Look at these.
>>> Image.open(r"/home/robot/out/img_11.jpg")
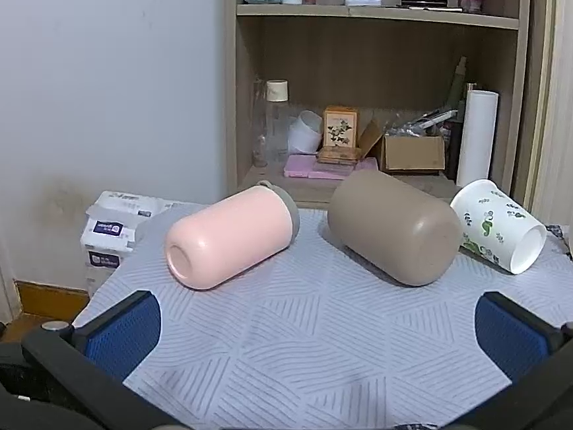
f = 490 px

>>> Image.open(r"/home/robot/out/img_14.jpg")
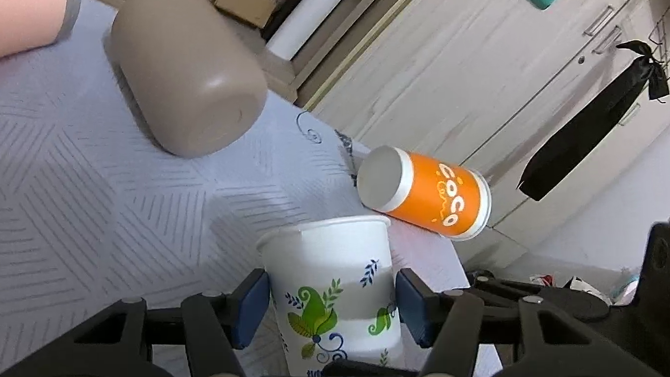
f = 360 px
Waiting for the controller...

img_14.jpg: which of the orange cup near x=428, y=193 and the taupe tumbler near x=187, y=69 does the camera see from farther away The more distant is the orange cup.
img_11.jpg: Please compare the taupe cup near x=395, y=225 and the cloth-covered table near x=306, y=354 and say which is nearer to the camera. The cloth-covered table is closer.
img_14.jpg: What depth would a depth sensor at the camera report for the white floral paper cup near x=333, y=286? I'd estimate 128 millimetres.
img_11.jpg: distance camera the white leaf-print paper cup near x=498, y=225 Somewhere near 404 millimetres.
